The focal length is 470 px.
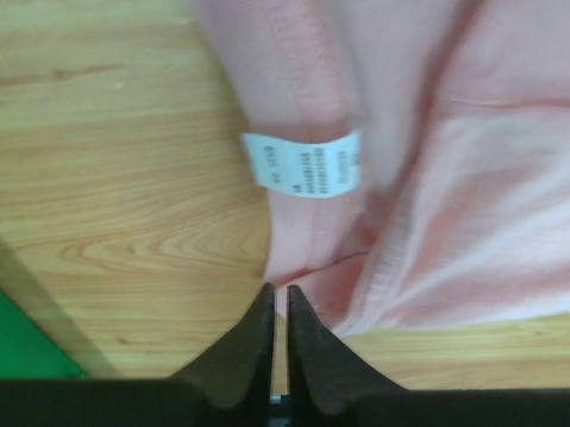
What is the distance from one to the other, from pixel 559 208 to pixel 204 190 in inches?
4.65

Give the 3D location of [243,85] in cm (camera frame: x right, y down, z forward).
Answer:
(-1.2, -3.6, 13.0)

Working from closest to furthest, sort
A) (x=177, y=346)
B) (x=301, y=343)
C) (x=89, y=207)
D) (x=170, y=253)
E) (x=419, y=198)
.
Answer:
1. (x=301, y=343)
2. (x=419, y=198)
3. (x=89, y=207)
4. (x=170, y=253)
5. (x=177, y=346)

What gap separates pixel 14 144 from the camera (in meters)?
0.15

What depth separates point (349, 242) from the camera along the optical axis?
17.7 centimetres

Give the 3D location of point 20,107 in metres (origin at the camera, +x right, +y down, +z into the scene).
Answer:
(-0.078, -0.031, 0.137)

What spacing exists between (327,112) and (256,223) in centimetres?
5.7

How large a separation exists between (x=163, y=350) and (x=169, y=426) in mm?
249

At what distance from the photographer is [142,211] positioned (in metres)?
0.17

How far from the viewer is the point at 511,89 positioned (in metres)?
0.12

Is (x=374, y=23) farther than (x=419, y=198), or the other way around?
(x=419, y=198)

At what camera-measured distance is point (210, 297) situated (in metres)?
0.22

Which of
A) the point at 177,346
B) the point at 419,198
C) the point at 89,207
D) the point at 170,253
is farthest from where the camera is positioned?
the point at 177,346

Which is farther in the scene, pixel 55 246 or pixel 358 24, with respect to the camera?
pixel 55 246

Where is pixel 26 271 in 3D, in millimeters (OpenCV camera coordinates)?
(-115, 26, 204)

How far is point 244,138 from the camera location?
142mm

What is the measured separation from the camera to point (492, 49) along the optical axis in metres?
0.12

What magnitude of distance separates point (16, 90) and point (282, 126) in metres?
0.08

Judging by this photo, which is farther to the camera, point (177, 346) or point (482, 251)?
point (177, 346)

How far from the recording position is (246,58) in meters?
0.12

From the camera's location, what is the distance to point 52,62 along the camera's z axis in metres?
0.13

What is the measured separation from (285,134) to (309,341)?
0.220 feet
